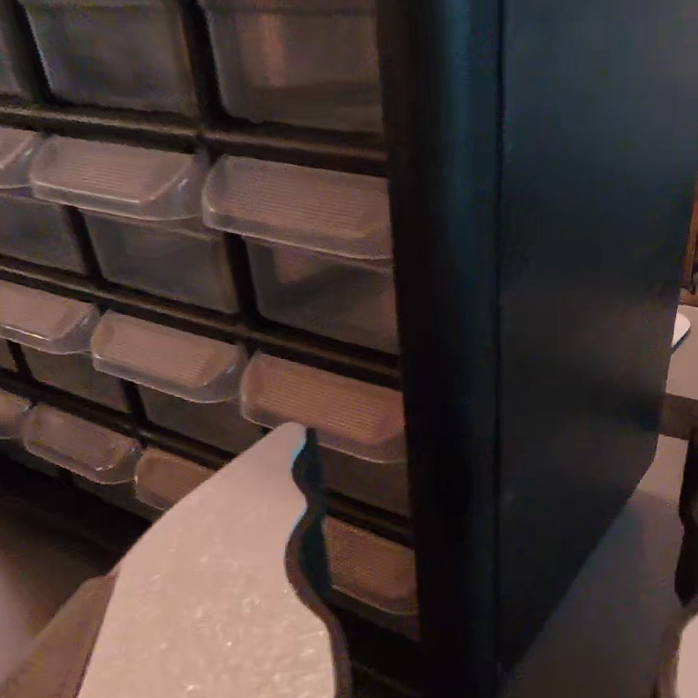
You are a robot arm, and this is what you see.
| distance camera to the spot at 443,345 | 14 cm. |
| closer: the spot at 152,86 or the spot at 634,624 | The spot at 152,86. |
| the spot at 152,86 to the spot at 555,520 straight line | 15 cm. |
| the spot at 581,80 distance to camera | 16 cm. |
